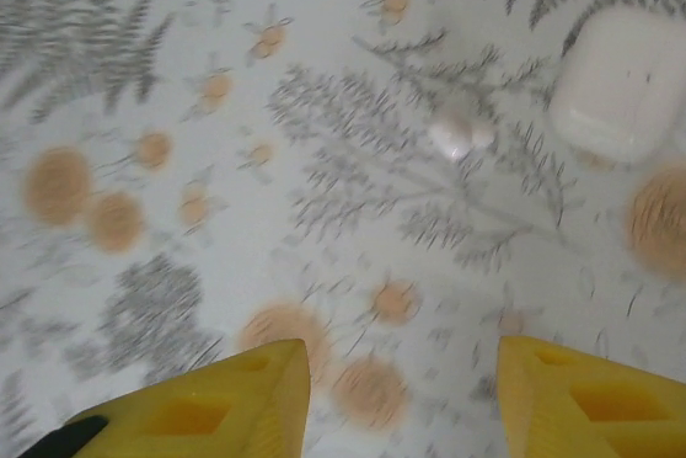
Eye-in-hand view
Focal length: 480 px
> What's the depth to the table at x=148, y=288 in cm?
about 22.4 centimeters
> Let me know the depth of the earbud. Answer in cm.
about 20.6 centimeters
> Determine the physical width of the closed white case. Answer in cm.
about 4.6 centimeters
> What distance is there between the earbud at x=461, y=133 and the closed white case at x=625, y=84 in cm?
about 6.6 centimeters
